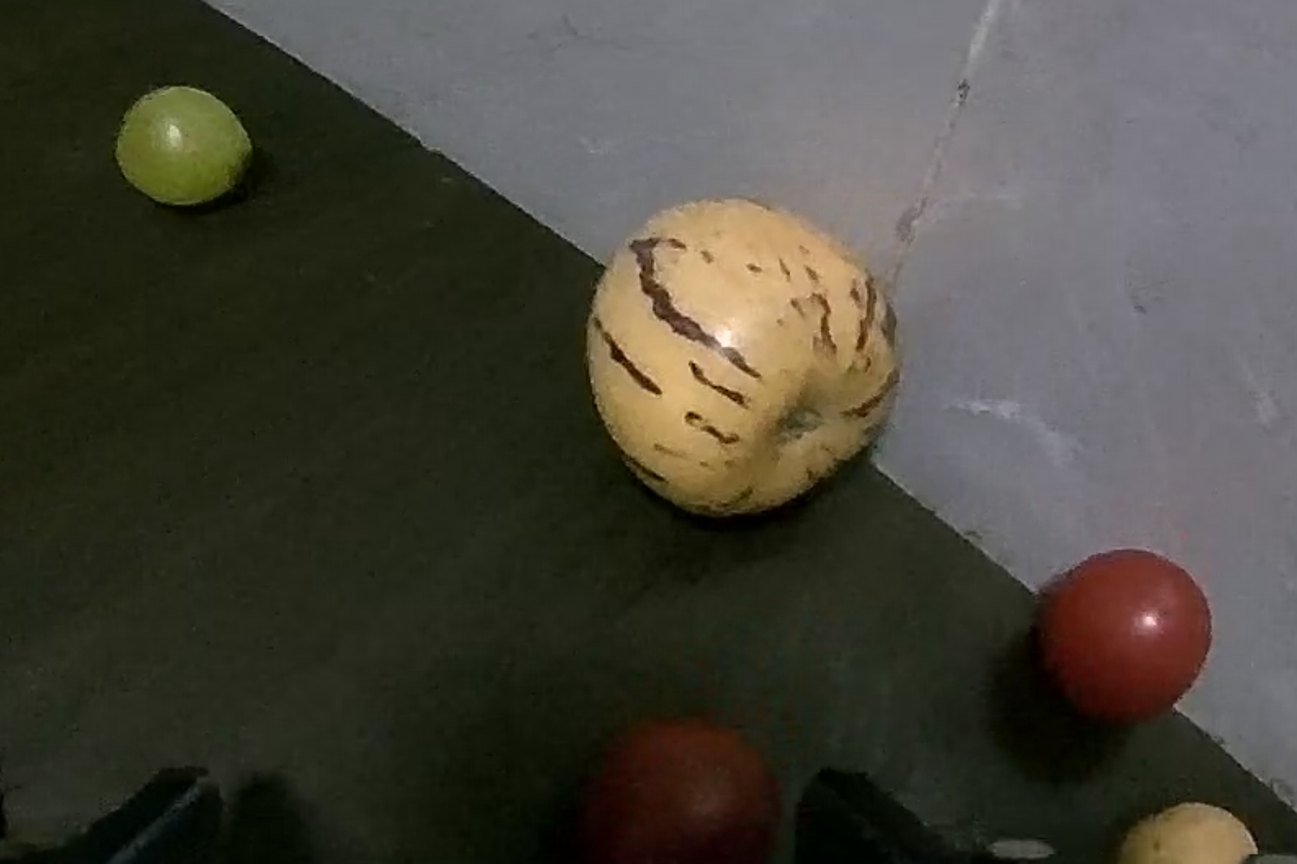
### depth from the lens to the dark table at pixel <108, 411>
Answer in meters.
0.224 meters

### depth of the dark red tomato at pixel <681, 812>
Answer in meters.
0.160 meters

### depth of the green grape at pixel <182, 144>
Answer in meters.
0.242 meters

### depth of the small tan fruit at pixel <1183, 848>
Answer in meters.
0.163 meters

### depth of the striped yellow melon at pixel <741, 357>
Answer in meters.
0.182 meters

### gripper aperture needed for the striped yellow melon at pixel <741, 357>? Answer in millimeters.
50 millimeters

